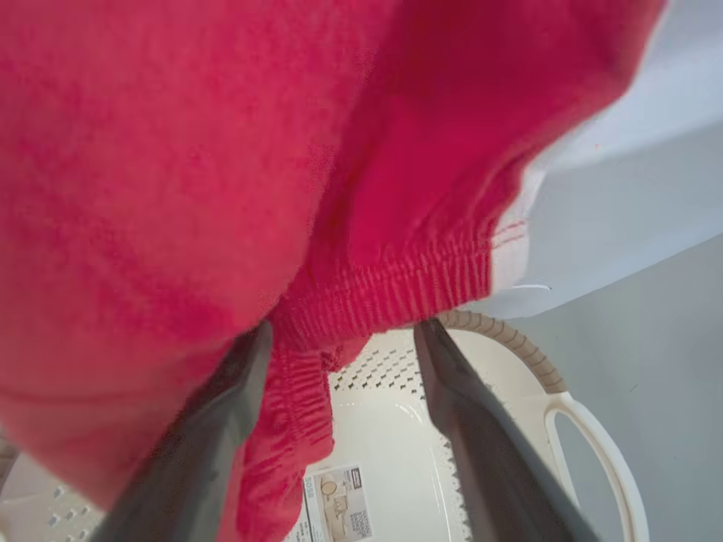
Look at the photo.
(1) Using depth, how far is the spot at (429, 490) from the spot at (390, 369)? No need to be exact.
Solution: 11 cm
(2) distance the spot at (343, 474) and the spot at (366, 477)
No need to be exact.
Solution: 2 cm
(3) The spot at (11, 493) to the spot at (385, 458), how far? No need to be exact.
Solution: 25 cm
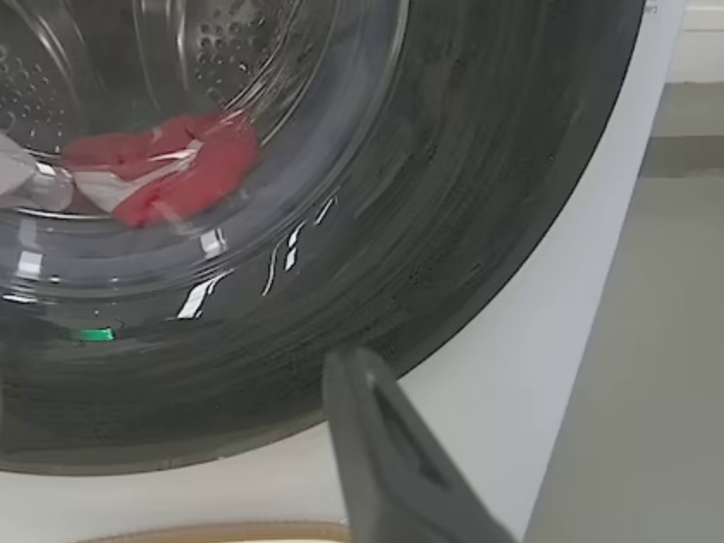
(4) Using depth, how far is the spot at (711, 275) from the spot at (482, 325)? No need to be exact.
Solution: 90 cm
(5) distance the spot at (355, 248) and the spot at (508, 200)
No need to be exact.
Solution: 8 cm
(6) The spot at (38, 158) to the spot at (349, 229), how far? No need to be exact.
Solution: 17 cm
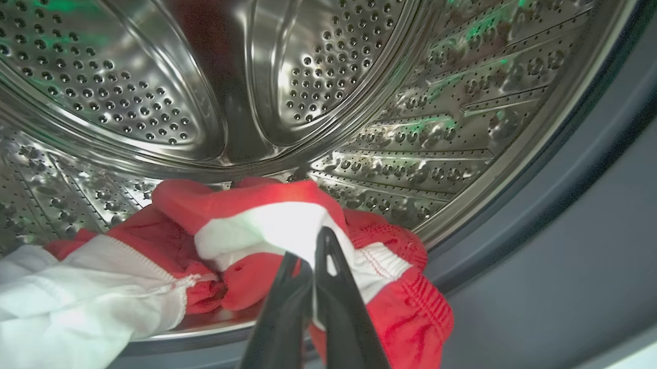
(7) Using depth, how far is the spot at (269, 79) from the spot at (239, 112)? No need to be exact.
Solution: 6 cm
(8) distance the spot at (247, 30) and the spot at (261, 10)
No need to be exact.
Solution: 3 cm
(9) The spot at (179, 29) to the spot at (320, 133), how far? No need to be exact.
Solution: 20 cm
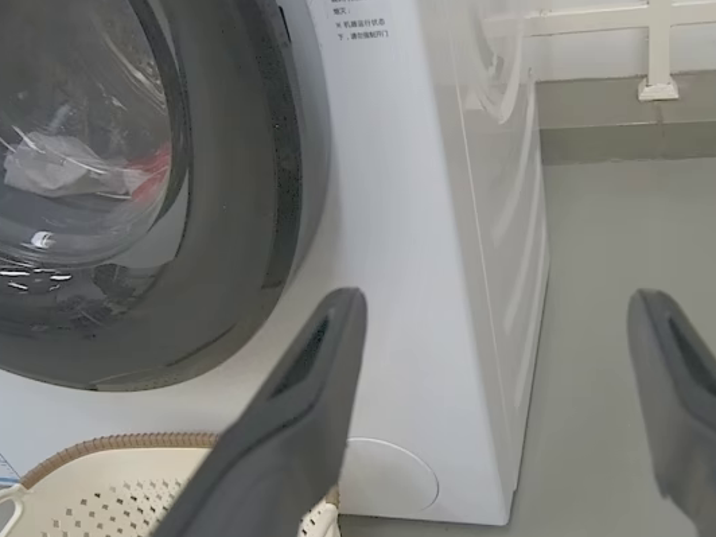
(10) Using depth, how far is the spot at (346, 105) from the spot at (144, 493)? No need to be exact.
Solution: 44 cm
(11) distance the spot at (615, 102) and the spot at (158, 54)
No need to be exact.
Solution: 107 cm
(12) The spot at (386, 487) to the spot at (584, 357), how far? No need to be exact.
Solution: 32 cm
